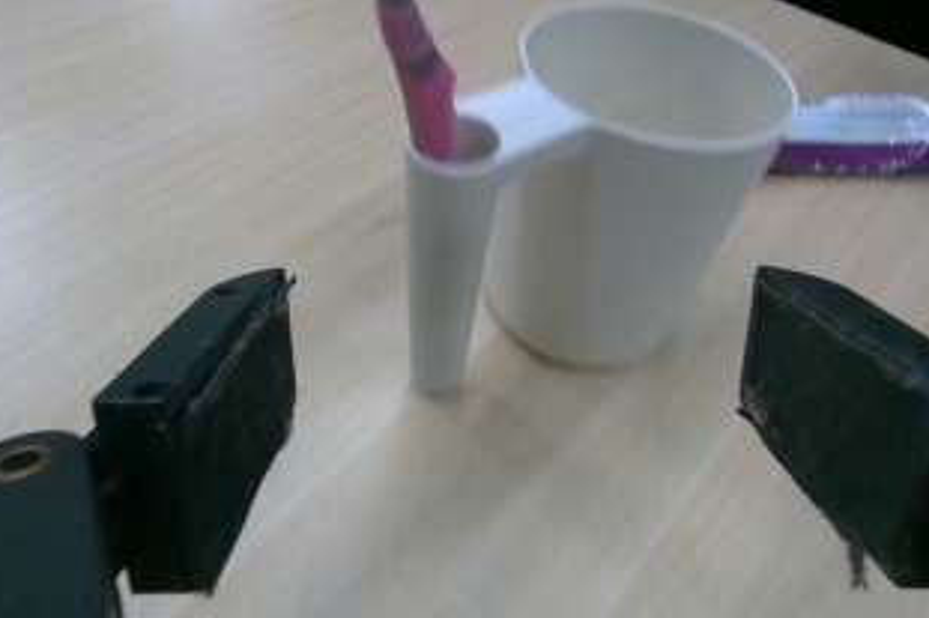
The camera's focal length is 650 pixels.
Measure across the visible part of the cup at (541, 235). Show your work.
Actual span ≈ 13.9 cm
Endpoints: (449, 391), (674, 11)
Apparent span = √((674 - 449)² + (391 - 11)²) = 442 px
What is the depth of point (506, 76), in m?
0.35
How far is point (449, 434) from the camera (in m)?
0.20
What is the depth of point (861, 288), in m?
0.27
